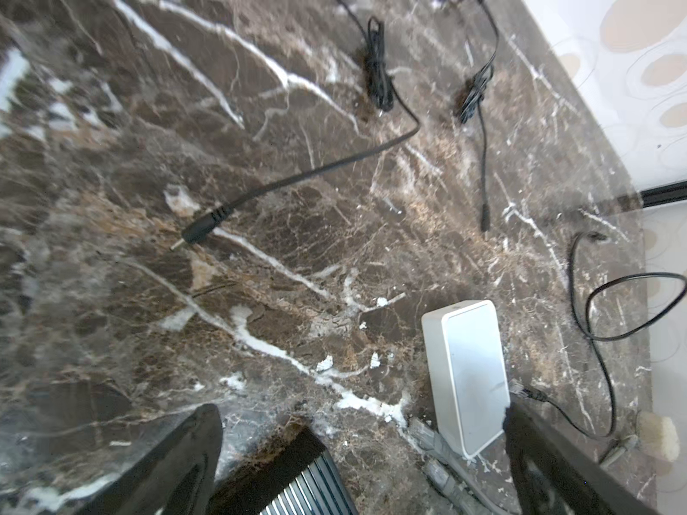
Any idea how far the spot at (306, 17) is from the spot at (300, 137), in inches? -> roughly 3.4 in
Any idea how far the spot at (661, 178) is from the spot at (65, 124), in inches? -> roughly 39.1 in
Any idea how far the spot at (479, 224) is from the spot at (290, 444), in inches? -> roughly 9.7 in
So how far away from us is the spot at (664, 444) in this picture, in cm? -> roughly 42.3 cm
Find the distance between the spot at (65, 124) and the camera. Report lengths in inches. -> roughly 5.3 in
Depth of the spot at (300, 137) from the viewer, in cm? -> roughly 19.4 cm
